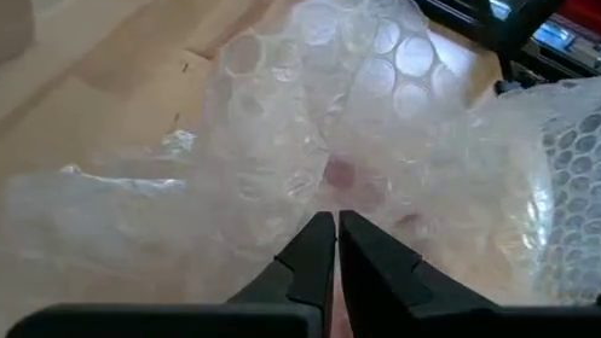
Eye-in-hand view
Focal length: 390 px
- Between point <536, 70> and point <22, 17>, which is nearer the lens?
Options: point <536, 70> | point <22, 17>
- point <22, 17>
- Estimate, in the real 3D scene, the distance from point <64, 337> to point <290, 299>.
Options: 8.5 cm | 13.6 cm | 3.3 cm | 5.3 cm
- 3.3 cm
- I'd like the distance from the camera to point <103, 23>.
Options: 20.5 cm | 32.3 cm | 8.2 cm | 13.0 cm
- 32.3 cm
